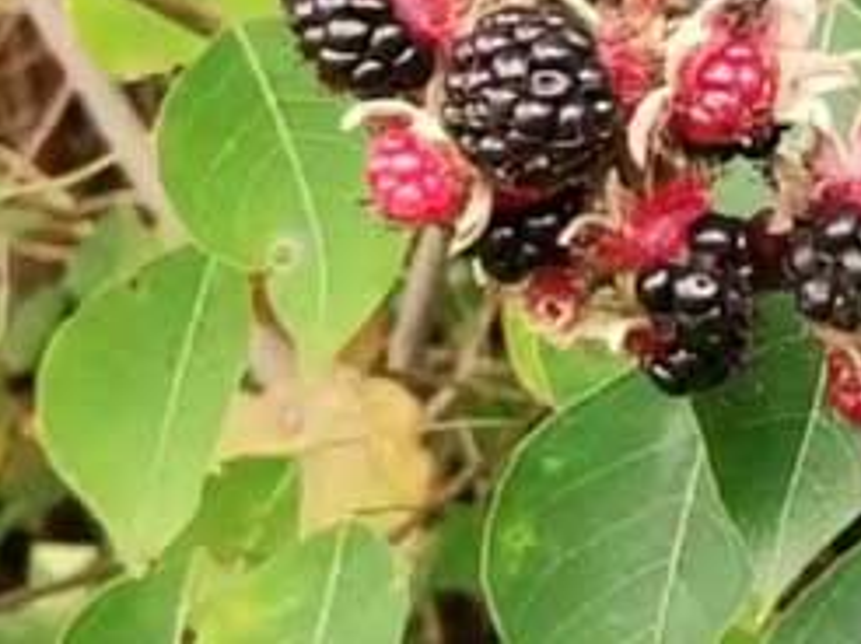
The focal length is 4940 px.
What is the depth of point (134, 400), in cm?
51.1
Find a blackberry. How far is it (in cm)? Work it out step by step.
Location: (530, 99)
Edges: (484, 15), (575, 176)
Apparent size = sqrt((575 - 484)^2 + (176 - 15)^2) = 185 px
Actual size: about 1.4 cm
Depth = focal length * actual size / apparent size = 4940 * 1.4 / 185 = 37.4 cm
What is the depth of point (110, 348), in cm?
51.4
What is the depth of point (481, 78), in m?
0.372
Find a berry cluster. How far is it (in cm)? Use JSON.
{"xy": [712, 12], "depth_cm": 38.2}
